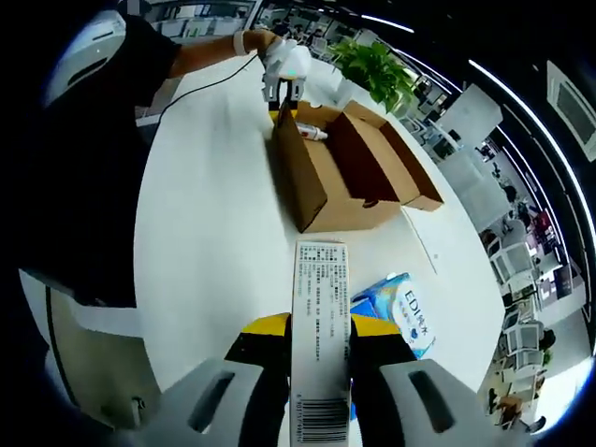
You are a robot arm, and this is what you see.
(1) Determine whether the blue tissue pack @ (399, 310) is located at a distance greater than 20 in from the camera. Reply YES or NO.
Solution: NO
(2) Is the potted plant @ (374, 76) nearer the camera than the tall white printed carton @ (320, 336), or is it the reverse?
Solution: tall white printed carton
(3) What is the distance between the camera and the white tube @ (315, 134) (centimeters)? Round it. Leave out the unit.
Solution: 45
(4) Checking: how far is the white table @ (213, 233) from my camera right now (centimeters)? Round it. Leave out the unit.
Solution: 26
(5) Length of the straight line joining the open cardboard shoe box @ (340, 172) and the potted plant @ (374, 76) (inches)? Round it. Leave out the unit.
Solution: 18
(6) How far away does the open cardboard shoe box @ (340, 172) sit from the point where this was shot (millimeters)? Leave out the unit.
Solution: 439
